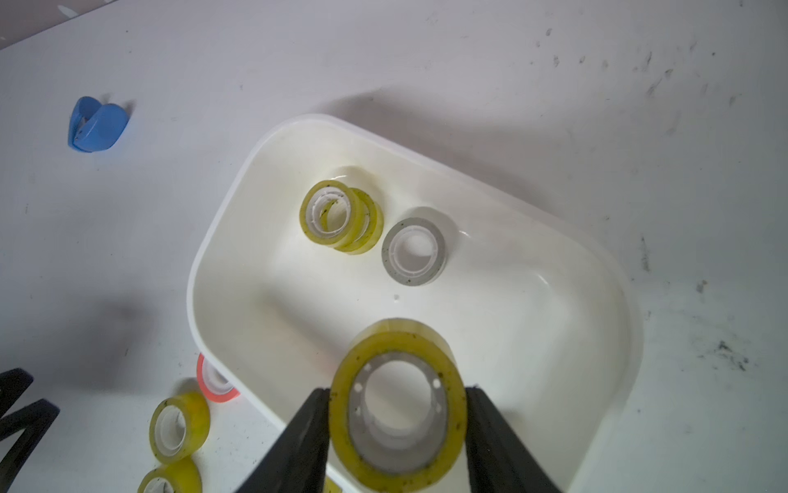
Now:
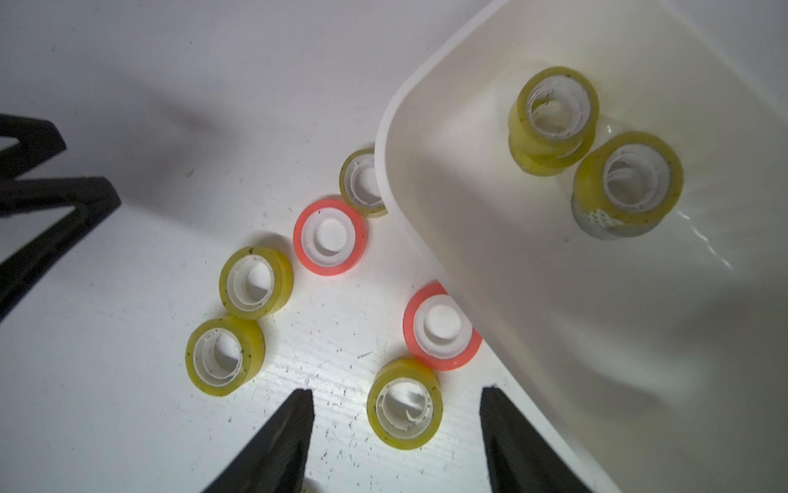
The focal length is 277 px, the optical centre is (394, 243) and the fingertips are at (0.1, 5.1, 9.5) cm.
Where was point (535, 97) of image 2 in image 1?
[314, 209]
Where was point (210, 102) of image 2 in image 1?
[133, 293]
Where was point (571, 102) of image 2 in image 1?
[341, 199]
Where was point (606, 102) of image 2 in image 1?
[382, 179]
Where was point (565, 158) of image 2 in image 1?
[361, 238]
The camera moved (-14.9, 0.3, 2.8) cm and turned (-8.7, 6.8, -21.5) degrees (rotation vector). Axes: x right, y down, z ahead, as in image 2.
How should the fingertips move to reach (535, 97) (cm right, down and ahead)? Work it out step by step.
In image 1: (314, 209)
Lens distortion: small
Corrected for the turn = (314, 209) rotated by (8.7, -6.8, 21.5) degrees = (302, 128)
Disparity in x = 302 − 535 = -233 px
Pixels from centre = 302 − 394 = -92 px
Depth = (focal length × move right − pixels from centre × move ahead) / disparity = (277 × (-14.9) − (-92) × 2.8) / (-233) = (-4127.3 − (-257.6)) / (-233) = -3869.7 / (-233) = 16.6 cm
Right of the camera ≈ 8.4 cm
Down from the camera ≈ -8.2 cm
From the fingertips = (right, down, depth) − fingertips = (8.4, -8.2, 16.6) − (0.1, 5.1, 9.5) = (8.3, -13.3, 7.1) cm
Between the fingers? no
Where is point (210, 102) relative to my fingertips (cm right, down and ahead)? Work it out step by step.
In image 1: (133, 293)
Lens distortion: small
Corrected for the turn = (133, 293) rotated by (8.7, -6.8, 21.5) degrees = (67, 135)
Disparity in x = 67 − 210 = -143 px
Pixels from centre = 67 − 394 = -327 px
Depth = (focal length × move right − pixels from centre × move ahead) / disparity = (277 × (-14.9) − (-327) × 2.8) / (-143) = (-4127.3 − (-915.6)) / (-143) = -3211.7 / (-143) = 22.5 cm
Right of the camera ≈ -15.1 cm
Down from the camera ≈ -10.7 cm
From the fingertips = (right, down, depth) − fingertips = (-15.1, -10.7, 22.5) − (0.1, 5.1, 9.5) = (-15.2, -15.8, 13.0) cm
Between the fingers? no
